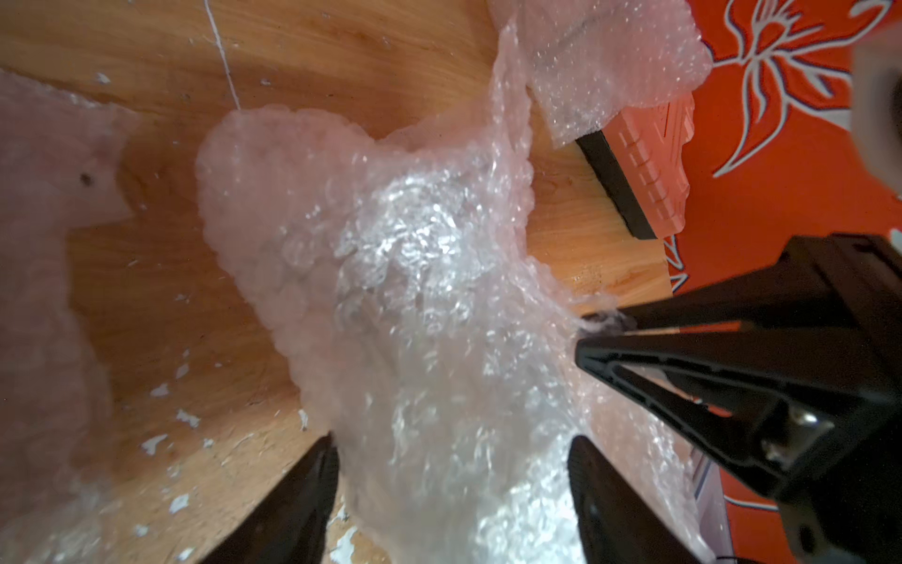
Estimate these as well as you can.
distance, fingertips to the bubble-wrap sheet at pixel (368, 239) = 2.5 in
